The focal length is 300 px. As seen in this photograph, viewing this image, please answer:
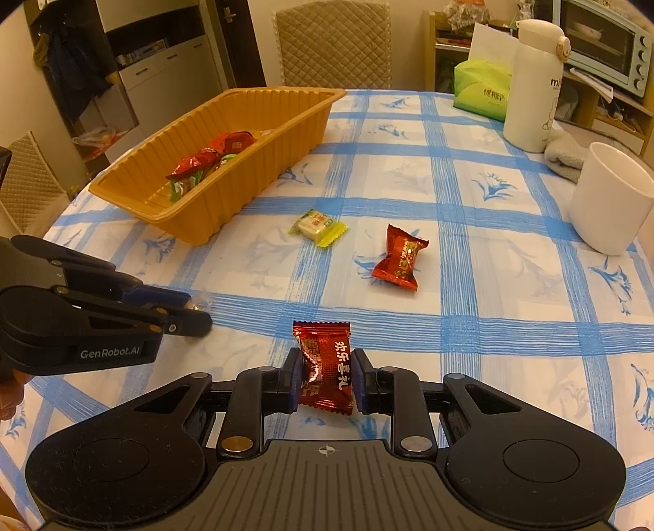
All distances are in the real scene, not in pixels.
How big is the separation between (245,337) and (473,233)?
7.93 inches

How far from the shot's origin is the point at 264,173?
289mm

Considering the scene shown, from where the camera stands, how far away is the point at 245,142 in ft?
1.196

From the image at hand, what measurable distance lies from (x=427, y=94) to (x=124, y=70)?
7.431 ft

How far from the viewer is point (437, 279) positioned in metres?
0.214

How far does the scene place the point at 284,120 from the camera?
379 millimetres

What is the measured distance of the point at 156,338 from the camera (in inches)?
5.35

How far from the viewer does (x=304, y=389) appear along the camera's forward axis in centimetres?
13.8

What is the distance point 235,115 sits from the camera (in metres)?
0.407

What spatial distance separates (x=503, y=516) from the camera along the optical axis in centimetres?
3.3

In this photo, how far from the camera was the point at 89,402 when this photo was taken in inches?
7.10

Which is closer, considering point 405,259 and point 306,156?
point 405,259

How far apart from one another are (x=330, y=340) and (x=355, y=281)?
0.273ft

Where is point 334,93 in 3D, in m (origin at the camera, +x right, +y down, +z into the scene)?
(0.009, -0.227, 0.316)

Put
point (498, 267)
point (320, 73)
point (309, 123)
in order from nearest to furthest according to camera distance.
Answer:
point (498, 267) < point (309, 123) < point (320, 73)

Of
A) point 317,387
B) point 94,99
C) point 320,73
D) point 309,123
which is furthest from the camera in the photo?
point 94,99

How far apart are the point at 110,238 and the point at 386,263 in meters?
0.329

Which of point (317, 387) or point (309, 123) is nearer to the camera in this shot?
point (317, 387)

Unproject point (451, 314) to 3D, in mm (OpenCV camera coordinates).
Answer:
(85, 22, 195)

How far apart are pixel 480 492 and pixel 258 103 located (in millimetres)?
470

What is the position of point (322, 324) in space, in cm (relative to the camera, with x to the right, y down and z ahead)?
(-0.2, 2.1, 14.9)

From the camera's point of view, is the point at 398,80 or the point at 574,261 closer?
the point at 574,261

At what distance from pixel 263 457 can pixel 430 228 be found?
232 millimetres
